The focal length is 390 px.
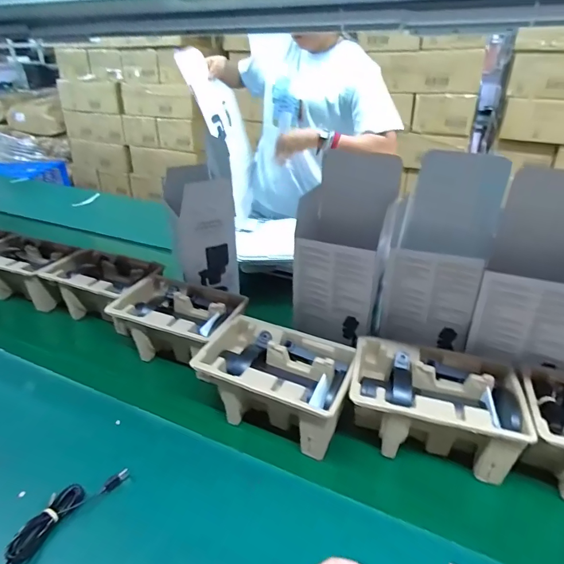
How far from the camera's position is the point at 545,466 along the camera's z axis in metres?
0.55

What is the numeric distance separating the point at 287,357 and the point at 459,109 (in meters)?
1.55

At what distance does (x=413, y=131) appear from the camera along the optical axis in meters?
1.82

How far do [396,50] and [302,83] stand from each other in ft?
2.64

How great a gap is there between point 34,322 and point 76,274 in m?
0.21

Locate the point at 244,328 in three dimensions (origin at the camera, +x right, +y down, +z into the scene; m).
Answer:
(-0.065, 0.078, 0.675)

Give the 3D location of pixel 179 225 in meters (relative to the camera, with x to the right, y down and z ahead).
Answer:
(-0.208, -0.115, 0.787)

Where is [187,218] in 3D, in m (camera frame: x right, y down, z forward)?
(-0.187, -0.127, 0.772)

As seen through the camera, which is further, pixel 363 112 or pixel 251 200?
pixel 251 200

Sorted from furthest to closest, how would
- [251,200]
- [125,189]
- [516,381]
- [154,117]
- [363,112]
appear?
[125,189] > [154,117] > [251,200] > [363,112] > [516,381]

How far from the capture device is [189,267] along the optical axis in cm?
84.0

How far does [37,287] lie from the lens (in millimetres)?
853

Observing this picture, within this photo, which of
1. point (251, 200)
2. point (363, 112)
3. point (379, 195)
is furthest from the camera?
point (251, 200)

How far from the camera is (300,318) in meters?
0.76

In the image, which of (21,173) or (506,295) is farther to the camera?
(21,173)

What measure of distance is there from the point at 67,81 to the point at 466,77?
2.19m

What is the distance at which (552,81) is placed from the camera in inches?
59.04

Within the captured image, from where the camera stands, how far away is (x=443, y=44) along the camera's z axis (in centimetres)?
155.5

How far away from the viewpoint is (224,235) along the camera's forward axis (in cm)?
83.6

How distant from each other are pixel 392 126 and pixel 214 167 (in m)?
0.55

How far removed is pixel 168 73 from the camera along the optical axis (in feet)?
6.78

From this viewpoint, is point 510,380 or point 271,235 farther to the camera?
point 271,235

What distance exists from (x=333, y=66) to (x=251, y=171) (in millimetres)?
414
